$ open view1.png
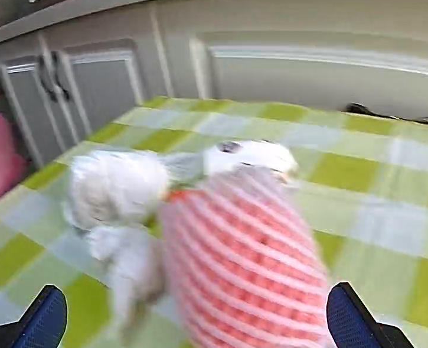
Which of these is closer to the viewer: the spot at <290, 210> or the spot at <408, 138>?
That would be the spot at <290, 210>.

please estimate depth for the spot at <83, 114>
Roughly 82.7 cm from the viewpoint.

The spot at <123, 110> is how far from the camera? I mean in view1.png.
73.0 cm, roughly.

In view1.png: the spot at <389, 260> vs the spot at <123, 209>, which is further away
The spot at <123, 209> is deeper.

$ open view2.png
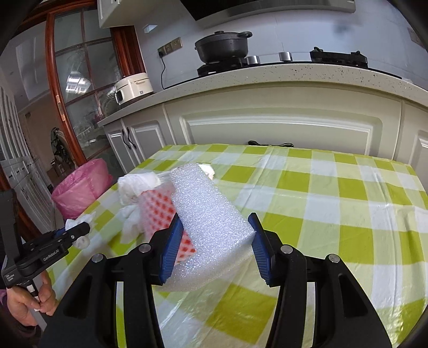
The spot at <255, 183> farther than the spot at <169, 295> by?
Around 13.9 cm, I think.

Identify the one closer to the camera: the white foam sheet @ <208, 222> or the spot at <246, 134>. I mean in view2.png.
Should be the white foam sheet @ <208, 222>.

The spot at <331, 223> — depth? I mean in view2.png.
Its depth is about 17.7 cm.

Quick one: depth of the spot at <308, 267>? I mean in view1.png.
Somewhere near 17.0 cm.

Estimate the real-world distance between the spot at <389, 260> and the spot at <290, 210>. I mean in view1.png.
The distance is about 10.2 cm.

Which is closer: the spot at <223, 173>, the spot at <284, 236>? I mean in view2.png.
Pretty sure it's the spot at <284, 236>.

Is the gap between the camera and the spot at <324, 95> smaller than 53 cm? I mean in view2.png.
yes

